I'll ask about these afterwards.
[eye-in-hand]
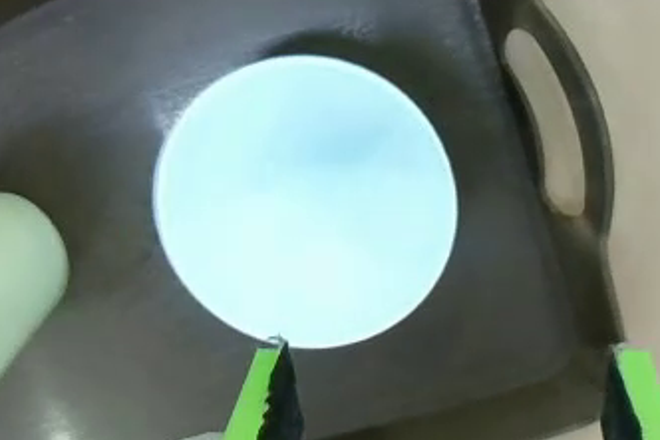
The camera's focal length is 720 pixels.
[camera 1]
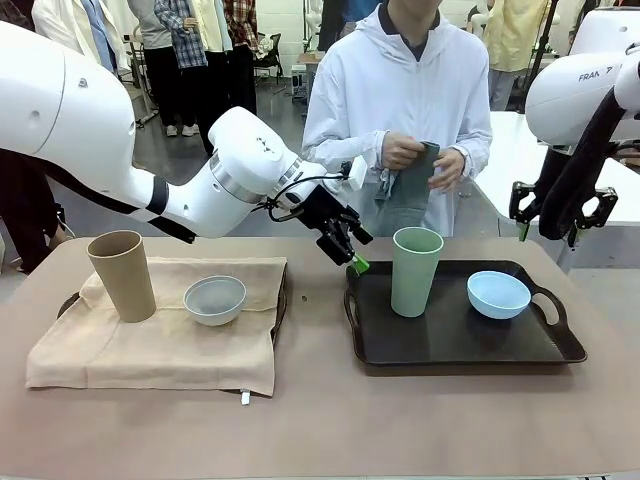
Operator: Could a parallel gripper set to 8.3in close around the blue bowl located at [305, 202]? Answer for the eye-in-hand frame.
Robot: yes
